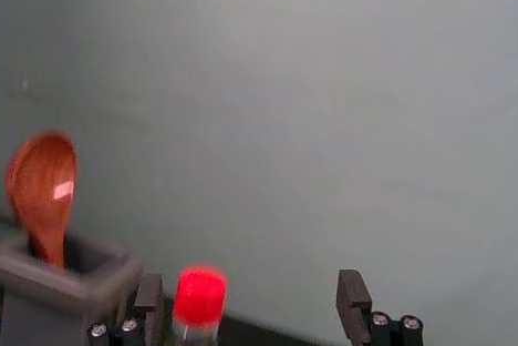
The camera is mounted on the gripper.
[INFO] length of the wooden spoon: 74 mm
